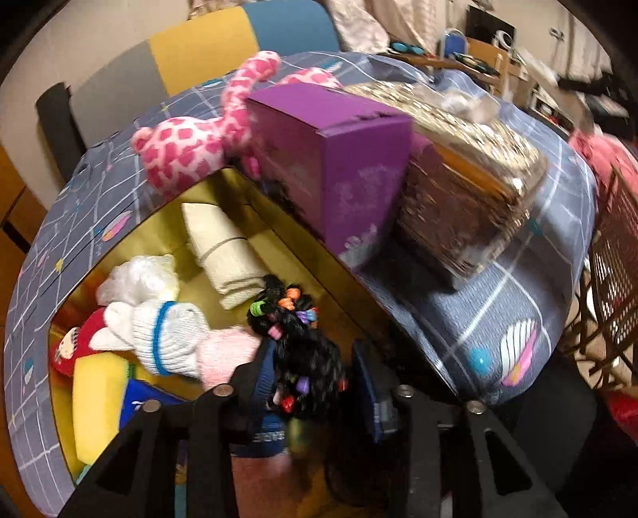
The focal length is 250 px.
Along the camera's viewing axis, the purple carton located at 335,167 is 3.8 in out.
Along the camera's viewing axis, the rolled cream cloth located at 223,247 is 6.7 in out.
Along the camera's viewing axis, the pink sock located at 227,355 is 5.0 in out.
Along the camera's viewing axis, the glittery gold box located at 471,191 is 4.0 in out.
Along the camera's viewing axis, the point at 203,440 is 2.0 in out.
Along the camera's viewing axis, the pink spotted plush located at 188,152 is 7.2 in out.
